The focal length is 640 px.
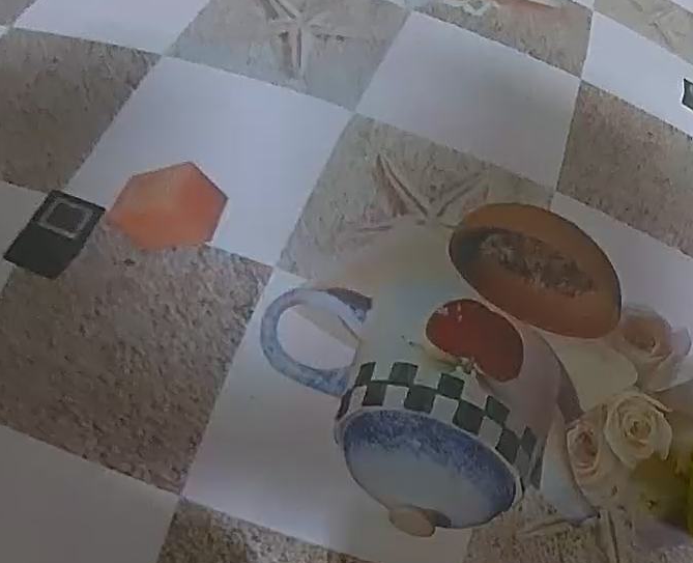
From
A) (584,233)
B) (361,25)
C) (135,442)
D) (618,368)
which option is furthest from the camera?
(361,25)

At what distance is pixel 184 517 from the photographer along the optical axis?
13.0 cm

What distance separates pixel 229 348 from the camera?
151 mm

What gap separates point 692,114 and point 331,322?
180mm

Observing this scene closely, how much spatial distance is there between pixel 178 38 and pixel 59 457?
140 mm

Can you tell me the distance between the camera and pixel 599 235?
186mm

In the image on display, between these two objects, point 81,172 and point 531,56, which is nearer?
point 81,172

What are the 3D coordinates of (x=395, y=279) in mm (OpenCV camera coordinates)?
(13, -1, 167)

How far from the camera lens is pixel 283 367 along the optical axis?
150 millimetres

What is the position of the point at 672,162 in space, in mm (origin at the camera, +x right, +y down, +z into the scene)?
(116, -50, 211)

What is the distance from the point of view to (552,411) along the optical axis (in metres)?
0.155

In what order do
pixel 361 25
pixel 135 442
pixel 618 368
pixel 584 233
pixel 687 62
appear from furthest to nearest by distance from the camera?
1. pixel 687 62
2. pixel 361 25
3. pixel 584 233
4. pixel 618 368
5. pixel 135 442

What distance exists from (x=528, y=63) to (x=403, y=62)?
0.049 metres

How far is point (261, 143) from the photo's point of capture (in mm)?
183

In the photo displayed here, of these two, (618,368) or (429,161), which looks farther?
(429,161)

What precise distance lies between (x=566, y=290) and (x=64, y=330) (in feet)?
0.442

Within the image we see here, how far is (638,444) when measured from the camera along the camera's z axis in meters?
0.154

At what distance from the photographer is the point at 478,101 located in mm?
206

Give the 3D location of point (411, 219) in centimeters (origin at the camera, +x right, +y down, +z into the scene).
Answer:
(1.8, -1.8, 17.7)

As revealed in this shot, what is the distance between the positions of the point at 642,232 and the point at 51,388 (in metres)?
0.177

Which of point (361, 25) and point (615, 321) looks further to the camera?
point (361, 25)

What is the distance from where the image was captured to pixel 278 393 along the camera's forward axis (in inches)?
5.79

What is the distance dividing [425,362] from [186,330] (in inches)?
2.33
